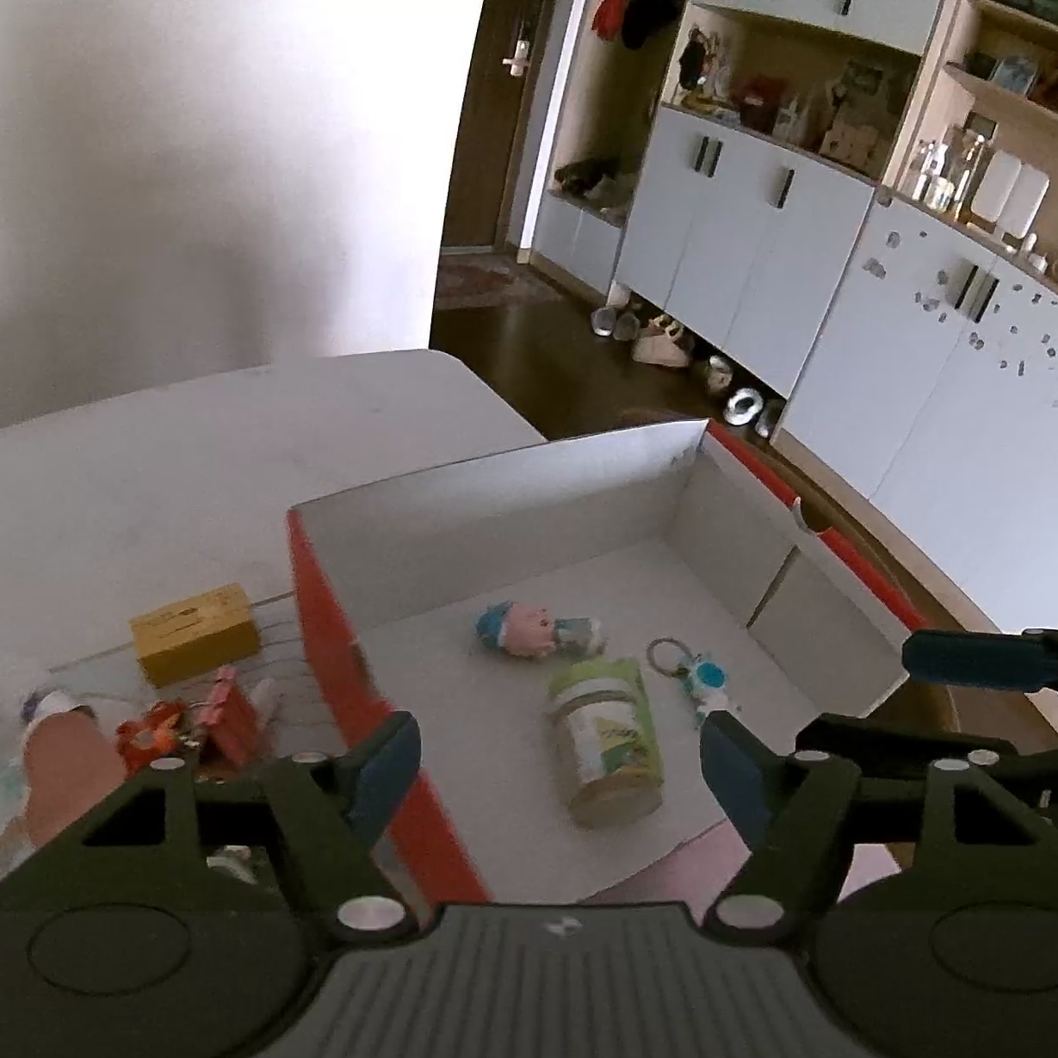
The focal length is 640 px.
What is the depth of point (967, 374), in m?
1.353
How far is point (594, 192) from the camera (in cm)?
227.1
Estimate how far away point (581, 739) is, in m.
0.287
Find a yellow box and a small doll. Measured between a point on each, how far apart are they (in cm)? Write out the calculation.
Yellow box: at (197, 634), depth ≈ 28.6 cm
Small doll: at (513, 627), depth ≈ 34.0 cm
Offset across the image ≈ 16.0 cm
Depth offset = 34.0 − 28.6 = 5.4 cm
Total distance = √(offset across the image² + depth offset²) = √(16.0² + 5.4²) = 16.9 cm
